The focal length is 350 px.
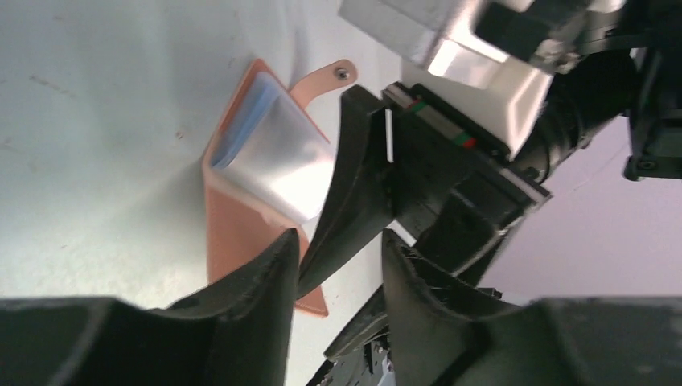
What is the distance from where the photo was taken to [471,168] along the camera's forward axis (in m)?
0.123

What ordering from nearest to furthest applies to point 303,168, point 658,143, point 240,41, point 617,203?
point 658,143 < point 240,41 < point 303,168 < point 617,203

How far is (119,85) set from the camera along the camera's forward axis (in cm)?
15.9

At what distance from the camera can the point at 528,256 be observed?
0.695m

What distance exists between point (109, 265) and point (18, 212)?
1.71 inches

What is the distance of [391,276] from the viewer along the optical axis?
0.351 feet

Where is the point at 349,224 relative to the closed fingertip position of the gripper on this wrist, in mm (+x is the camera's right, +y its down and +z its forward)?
(5, -2, 32)

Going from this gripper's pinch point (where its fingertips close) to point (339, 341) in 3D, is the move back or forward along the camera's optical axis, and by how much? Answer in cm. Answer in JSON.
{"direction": "forward", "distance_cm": 2.2}

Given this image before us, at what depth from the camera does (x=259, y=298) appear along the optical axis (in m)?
0.077

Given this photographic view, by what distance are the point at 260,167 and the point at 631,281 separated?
0.714 metres

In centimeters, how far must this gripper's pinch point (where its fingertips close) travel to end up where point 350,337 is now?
5.6

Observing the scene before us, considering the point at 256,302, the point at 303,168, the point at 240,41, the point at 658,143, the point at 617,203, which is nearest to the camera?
the point at 256,302

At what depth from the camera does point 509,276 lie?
72.9 cm

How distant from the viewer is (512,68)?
0.344ft

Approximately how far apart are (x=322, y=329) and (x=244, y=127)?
0.726 ft

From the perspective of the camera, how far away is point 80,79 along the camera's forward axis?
14.6 centimetres

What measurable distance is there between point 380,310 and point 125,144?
14.5cm

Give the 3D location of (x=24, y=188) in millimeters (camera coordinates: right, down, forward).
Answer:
(-124, -2, 133)

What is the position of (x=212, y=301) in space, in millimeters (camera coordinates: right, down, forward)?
(-28, 23, 73)

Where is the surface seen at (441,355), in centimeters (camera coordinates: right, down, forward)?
(1.6, 2.6, 5.5)

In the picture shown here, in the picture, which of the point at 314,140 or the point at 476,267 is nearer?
the point at 476,267

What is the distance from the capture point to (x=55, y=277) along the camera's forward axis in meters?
0.144

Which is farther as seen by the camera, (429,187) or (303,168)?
(303,168)

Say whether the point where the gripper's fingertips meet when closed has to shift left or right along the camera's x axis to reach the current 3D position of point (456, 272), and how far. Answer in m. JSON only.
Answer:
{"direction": "right", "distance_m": 0.046}

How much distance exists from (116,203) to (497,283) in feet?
2.492
